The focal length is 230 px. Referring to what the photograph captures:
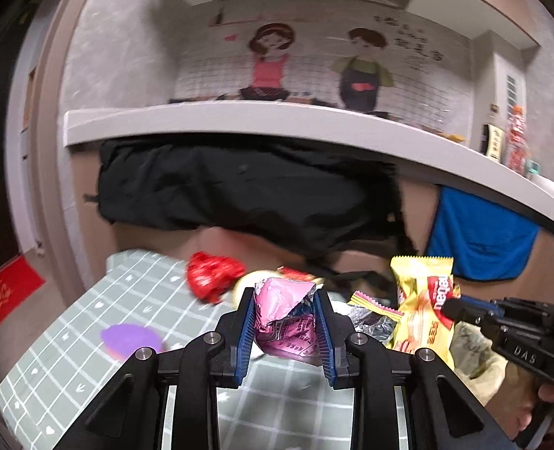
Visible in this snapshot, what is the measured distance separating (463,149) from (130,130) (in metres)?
0.629

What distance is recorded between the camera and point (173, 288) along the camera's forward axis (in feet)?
1.305

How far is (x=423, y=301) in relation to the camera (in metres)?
0.161

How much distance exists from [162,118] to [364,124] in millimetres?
353

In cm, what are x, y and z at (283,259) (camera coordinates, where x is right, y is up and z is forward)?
(1.2, -6.7, 43.9)

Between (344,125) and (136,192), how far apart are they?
0.416m

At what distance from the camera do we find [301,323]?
10.9 centimetres

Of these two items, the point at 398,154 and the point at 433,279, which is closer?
the point at 433,279

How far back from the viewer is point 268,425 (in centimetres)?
18.7

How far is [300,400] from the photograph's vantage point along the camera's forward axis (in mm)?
223

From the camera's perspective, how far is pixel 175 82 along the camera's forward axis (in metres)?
0.880

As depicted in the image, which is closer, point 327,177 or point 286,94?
point 327,177

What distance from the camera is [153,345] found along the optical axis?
0.241 m

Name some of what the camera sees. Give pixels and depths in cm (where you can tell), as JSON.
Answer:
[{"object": "green checked tablecloth", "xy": [97, 340]}, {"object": "crumpled pink foil wrapper", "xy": [283, 318], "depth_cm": 10.4}]

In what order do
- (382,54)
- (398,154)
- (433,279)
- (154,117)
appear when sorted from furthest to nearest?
(382,54), (154,117), (398,154), (433,279)

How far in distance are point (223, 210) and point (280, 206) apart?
11.5 centimetres

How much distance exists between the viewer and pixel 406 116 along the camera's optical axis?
2.484ft

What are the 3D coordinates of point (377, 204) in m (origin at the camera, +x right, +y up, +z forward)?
(0.161, 0.035, 0.344)
